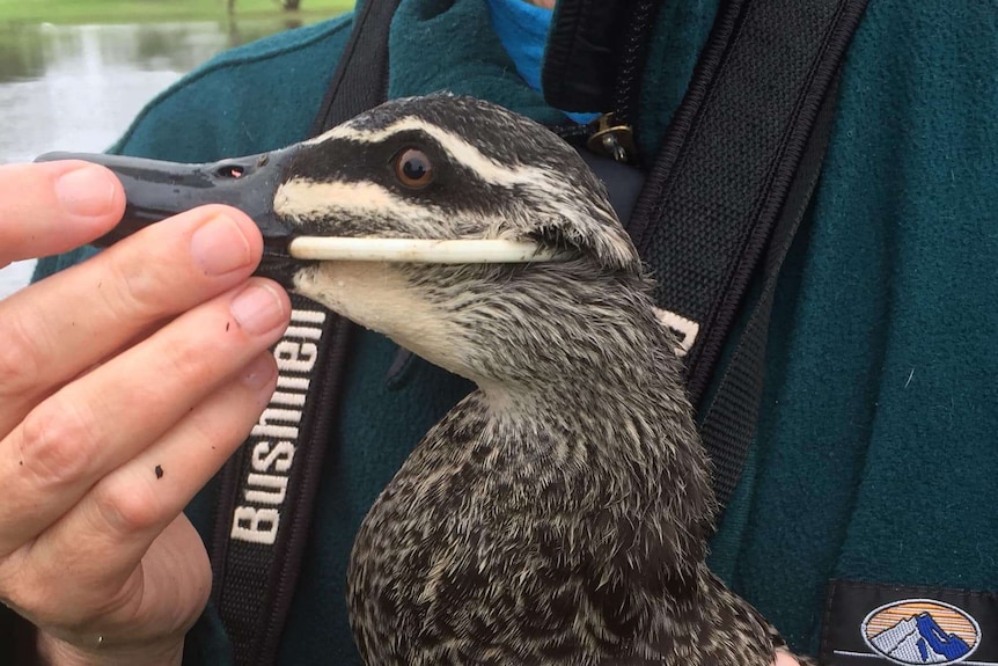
the white plastic ring near 420,250 long side = 2.2 inches.
